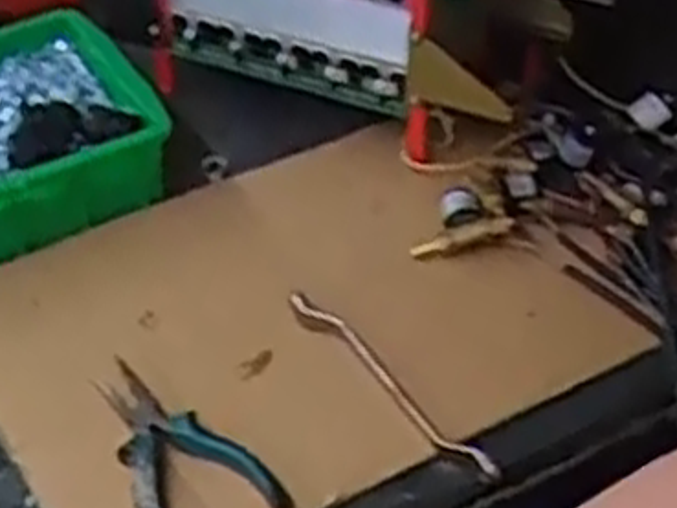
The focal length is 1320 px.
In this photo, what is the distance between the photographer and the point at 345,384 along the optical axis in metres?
0.787

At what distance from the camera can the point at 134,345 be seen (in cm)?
81.6

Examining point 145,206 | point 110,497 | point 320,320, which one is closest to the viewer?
point 110,497

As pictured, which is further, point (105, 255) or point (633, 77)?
point (633, 77)

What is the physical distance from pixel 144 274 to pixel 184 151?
11.0 cm

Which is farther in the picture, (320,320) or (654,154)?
(654,154)

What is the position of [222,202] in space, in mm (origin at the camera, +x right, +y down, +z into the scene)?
(-79, -35, 896)

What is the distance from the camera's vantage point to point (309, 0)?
0.867 m

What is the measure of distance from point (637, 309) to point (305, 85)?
10.92 inches

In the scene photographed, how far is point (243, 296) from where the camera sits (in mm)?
848

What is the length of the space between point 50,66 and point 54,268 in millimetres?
161

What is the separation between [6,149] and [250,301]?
193 millimetres

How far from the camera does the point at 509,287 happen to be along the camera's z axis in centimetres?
84.2

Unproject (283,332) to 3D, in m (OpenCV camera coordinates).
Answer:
(-0.034, 0.049, 0.820)

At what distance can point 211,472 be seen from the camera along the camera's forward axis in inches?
29.27

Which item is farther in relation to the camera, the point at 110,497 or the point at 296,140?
the point at 296,140

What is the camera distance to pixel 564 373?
0.841 metres

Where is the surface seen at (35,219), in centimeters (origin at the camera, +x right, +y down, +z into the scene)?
(-19.8, -2.3, 85.8)

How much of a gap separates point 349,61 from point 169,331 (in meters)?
0.219

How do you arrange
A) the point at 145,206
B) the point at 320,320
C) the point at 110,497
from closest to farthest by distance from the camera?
1. the point at 110,497
2. the point at 320,320
3. the point at 145,206

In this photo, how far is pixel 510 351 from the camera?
0.846 meters

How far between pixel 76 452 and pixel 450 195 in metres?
0.297

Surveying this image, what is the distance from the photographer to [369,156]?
90.7cm
